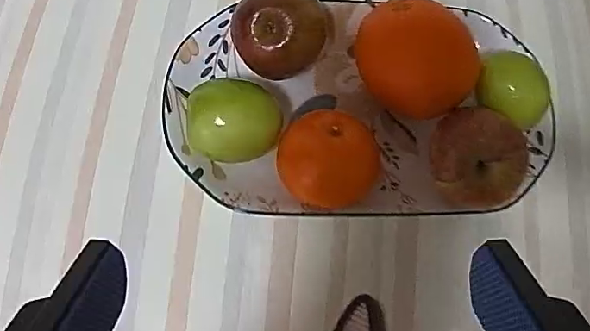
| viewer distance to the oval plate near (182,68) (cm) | 36 |
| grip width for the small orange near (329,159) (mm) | 62 |
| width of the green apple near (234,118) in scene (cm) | 6 |
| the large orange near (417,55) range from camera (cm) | 31 |
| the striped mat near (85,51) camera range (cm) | 39 |
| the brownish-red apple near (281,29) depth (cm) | 33 |
